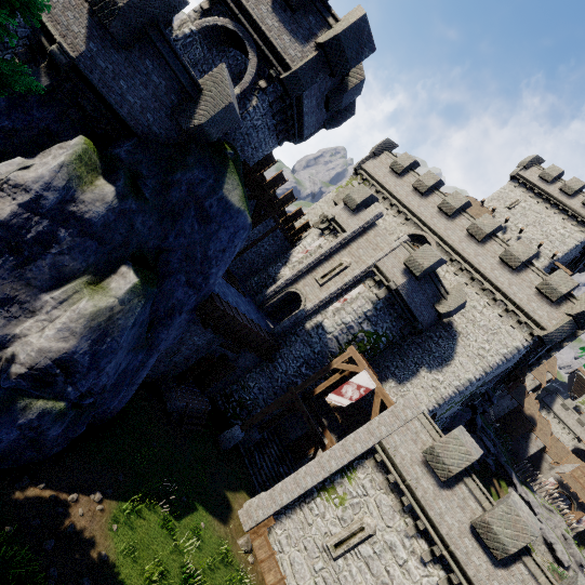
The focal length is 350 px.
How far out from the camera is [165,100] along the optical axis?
1045 cm

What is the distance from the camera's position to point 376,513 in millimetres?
16802

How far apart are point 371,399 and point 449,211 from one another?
15.4 metres

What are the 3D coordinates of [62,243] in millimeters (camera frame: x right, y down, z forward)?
(-6419, -1365, 9363)

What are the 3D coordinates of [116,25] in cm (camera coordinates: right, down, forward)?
(-459, -695, 851)

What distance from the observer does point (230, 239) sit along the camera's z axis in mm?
14372

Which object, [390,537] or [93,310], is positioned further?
[390,537]

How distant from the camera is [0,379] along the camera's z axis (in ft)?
29.5

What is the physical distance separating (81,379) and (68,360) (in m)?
0.73

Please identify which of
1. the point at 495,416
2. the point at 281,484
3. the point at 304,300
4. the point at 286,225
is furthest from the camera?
the point at 495,416

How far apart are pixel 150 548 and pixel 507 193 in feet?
146

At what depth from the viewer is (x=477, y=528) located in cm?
1483

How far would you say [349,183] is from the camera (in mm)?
32008

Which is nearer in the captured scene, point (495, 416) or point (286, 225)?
point (286, 225)

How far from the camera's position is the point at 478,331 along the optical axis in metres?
23.8

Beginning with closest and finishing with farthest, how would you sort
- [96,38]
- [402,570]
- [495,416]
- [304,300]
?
[96,38]
[402,570]
[304,300]
[495,416]

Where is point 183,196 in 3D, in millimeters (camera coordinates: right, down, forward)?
(-3877, -3421, 11969)

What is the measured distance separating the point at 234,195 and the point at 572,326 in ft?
72.3

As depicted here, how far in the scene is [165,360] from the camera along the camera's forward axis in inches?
693

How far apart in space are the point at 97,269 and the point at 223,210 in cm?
519

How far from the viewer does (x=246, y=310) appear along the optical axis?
2101 cm

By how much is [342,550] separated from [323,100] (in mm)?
20698

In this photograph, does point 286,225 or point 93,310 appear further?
point 286,225
